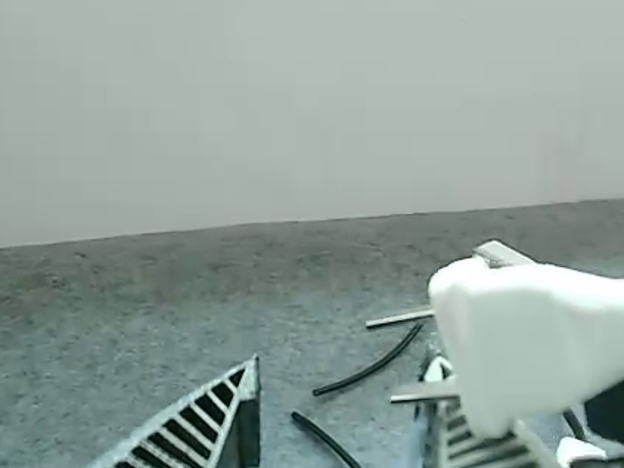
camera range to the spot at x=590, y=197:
60.7 cm
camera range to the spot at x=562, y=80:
53.6 cm
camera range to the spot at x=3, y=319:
35.5 cm
